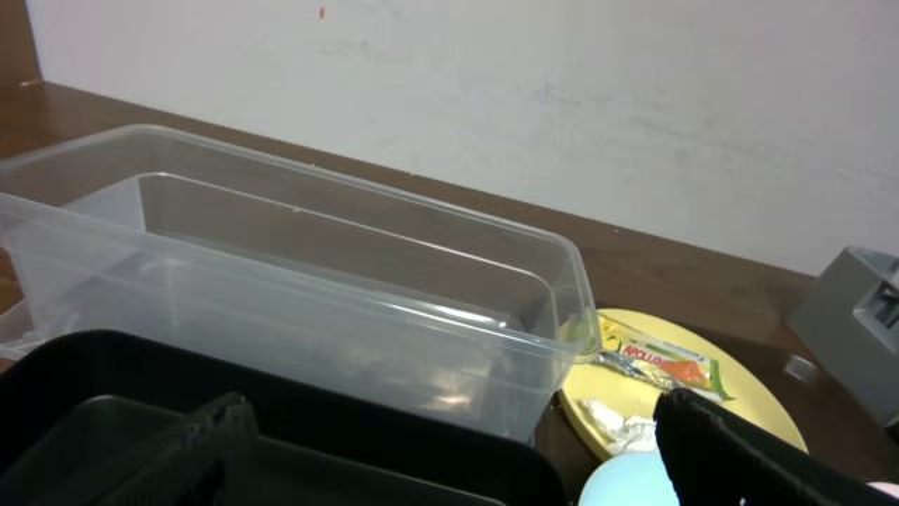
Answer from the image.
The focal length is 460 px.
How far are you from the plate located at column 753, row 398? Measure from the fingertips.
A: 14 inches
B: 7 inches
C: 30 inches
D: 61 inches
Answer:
A
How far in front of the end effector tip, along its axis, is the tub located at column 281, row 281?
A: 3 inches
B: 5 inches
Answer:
B
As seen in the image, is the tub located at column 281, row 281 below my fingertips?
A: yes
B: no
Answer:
B
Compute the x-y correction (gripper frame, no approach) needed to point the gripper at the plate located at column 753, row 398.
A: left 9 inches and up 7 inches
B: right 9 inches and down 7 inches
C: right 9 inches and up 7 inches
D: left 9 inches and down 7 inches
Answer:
B
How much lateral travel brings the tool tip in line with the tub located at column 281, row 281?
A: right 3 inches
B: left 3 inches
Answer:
B
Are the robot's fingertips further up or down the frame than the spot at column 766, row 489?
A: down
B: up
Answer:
B
